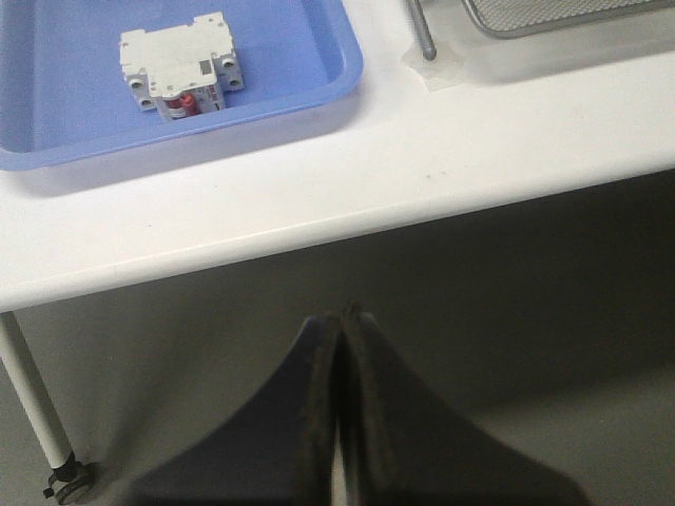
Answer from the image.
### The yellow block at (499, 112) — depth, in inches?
I can't spot any yellow block.

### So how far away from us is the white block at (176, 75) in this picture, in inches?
14 inches

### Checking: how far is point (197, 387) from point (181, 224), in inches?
33 inches

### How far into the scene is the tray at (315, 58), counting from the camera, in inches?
16 inches

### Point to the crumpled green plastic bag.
I can't tell, because I don't see any crumpled green plastic bag.

